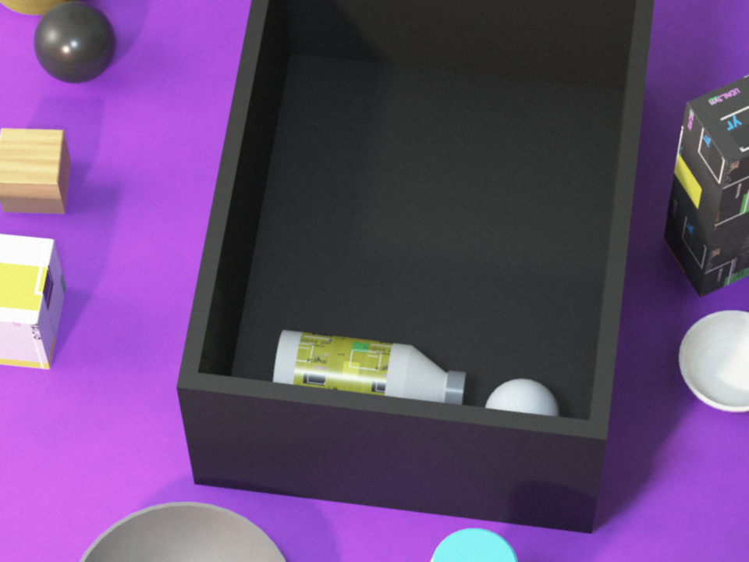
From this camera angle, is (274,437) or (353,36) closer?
(274,437)

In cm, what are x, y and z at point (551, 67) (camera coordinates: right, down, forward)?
(14.3, -17.2, 210.4)

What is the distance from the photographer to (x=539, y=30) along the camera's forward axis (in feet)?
6.75

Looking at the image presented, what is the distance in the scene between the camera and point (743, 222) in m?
1.95

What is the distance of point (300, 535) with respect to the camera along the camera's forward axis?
194.5 cm

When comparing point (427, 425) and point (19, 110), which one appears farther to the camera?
point (19, 110)

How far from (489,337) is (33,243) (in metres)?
0.36

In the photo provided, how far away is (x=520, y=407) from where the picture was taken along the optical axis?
1.93m

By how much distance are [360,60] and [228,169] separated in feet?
0.90

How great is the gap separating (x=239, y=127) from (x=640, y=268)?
35.0cm

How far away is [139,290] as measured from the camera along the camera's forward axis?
6.703ft

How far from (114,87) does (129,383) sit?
0.27m

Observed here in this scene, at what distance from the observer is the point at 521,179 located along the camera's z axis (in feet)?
6.83

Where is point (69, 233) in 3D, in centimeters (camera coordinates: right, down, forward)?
(-24.2, -3.7, 206.8)

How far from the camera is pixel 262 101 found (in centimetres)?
199.9

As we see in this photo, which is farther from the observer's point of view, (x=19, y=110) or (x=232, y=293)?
(x=19, y=110)

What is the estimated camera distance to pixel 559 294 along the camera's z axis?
203.3cm
